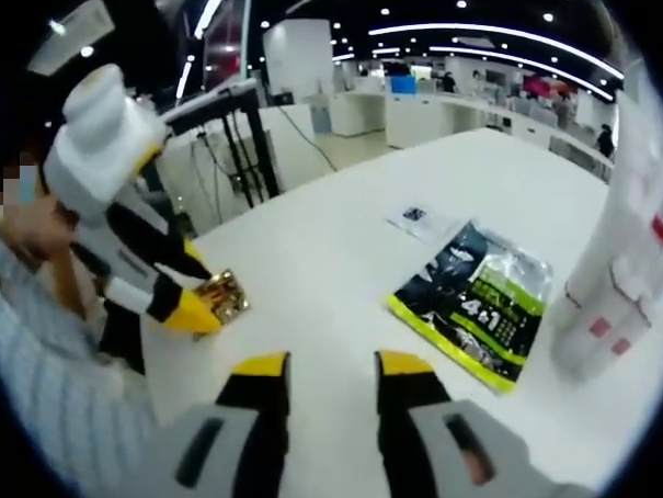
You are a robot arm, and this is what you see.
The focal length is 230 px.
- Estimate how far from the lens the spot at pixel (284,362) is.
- 94 mm
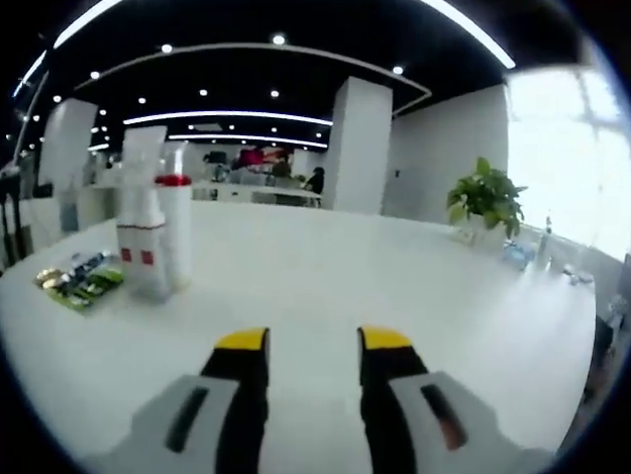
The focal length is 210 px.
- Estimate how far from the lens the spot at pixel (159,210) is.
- 164 mm
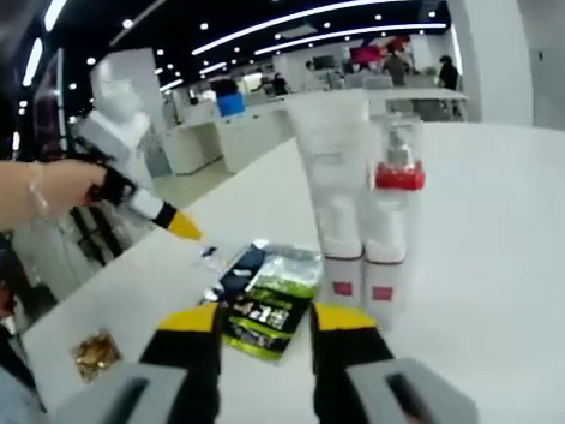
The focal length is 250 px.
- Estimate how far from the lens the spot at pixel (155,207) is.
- 235 mm
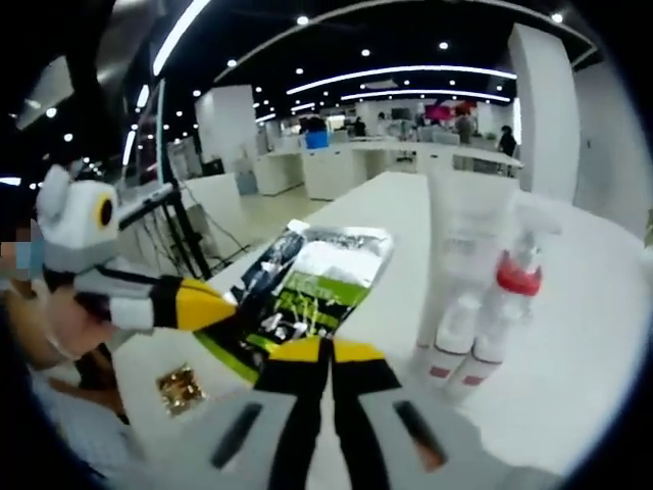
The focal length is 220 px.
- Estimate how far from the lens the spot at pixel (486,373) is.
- 102 mm
